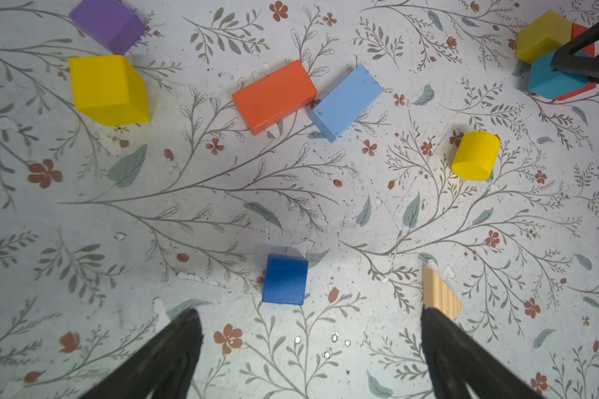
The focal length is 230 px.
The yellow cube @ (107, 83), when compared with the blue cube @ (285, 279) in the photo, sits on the left.
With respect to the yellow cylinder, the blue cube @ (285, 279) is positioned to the left in the frame.
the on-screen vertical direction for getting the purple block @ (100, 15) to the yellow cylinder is down
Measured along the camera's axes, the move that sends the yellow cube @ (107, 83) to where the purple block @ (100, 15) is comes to 20 mm left, 51 mm up and 17 mm forward.
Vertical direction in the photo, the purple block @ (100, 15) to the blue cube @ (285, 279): down.
